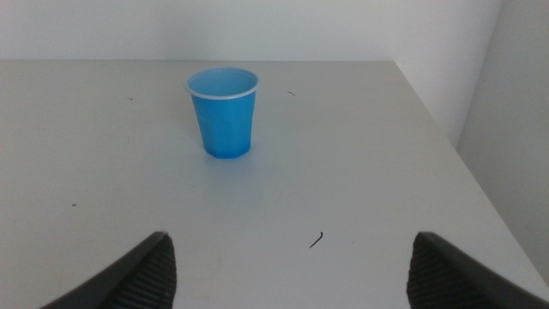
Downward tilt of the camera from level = 35 deg
